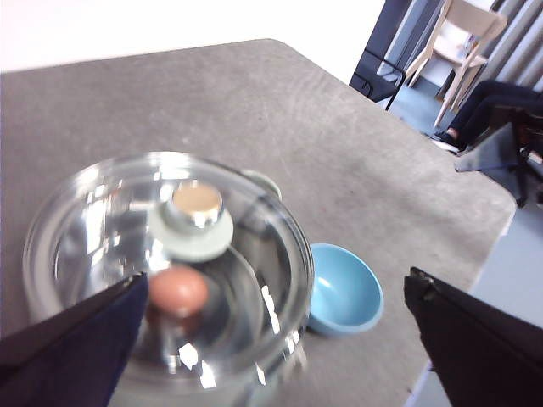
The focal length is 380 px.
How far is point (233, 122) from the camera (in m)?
0.758
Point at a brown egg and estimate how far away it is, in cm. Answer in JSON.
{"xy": [178, 290], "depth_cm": 36.8}
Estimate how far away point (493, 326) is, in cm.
8.7
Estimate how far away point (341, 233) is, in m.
0.619
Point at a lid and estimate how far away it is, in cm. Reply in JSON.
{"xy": [180, 214], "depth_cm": 30.0}
